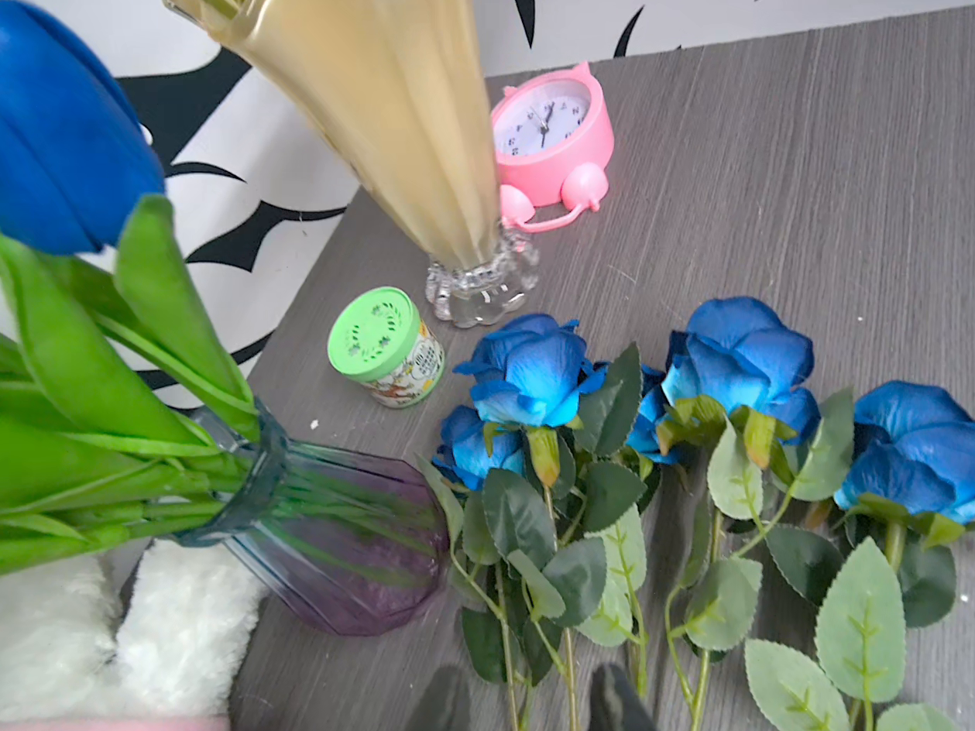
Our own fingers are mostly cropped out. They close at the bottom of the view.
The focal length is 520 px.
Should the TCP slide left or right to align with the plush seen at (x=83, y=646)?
left

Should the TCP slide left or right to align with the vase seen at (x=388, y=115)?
left

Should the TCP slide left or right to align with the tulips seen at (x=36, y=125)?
left

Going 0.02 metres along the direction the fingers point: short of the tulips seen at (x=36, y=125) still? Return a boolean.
true

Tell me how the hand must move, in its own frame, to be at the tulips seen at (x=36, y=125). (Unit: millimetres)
87 to the left, 88 up, 42 forward

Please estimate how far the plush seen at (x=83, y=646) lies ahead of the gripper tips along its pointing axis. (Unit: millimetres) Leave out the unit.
134

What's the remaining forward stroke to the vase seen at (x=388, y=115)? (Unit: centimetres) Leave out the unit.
23.4

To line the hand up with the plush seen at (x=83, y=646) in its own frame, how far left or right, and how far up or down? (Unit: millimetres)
239 to the left, 152 down

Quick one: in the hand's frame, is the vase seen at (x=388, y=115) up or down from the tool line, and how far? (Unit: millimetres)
91 up

